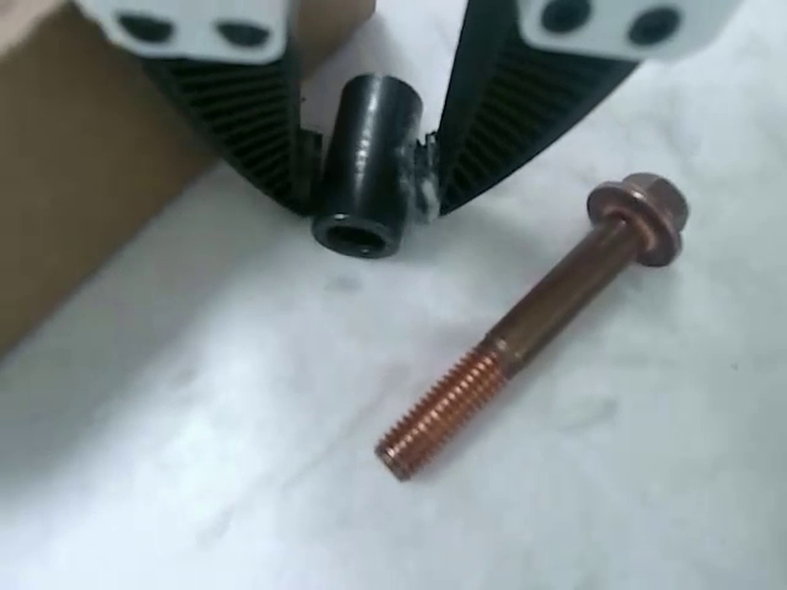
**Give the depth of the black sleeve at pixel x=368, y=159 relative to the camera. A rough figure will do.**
4 inches.

